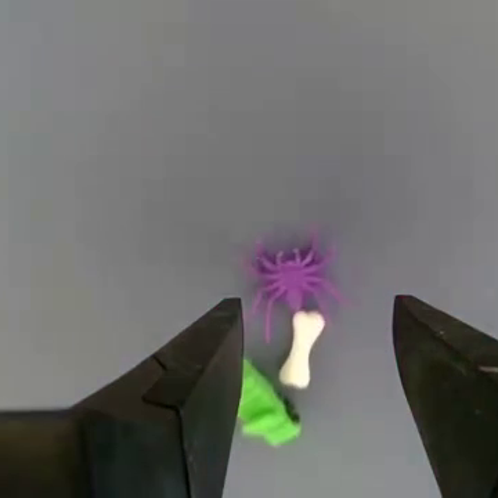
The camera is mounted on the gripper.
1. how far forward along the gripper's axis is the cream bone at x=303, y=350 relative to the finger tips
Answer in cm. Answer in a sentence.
Measured along the approach axis, the fingertips are short of the cream bone at x=303, y=350 by 1.9 cm.
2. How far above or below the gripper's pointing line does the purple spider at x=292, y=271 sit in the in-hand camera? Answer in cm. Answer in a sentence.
On the wrist cam picture, the purple spider at x=292, y=271 is away from where the fingers aim, vertically, by 0.5 cm up.
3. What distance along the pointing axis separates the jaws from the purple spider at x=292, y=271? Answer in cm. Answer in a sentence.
Moving straight along its axis, the tool tip reaches the level of the purple spider at x=292, y=271 after 2.0 cm.
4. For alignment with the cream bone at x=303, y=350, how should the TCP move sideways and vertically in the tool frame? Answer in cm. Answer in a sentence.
For the TCP to aim directly at the cream bone at x=303, y=350, the required in-plane correction is 0.1 cm left and 2.0 cm down.
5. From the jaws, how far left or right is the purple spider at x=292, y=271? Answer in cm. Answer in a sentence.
The TCP must translate sideways to align with the purple spider at x=292, y=271, by 0.5 cm left.
